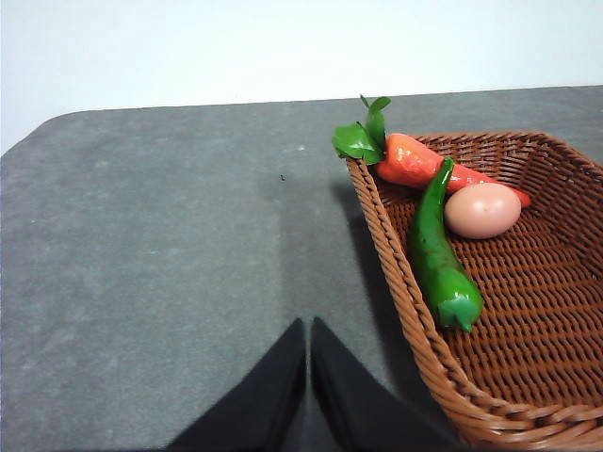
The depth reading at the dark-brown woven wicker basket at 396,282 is 228 mm.
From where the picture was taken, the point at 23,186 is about 478 mm away.
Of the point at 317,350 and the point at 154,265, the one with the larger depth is the point at 154,265.
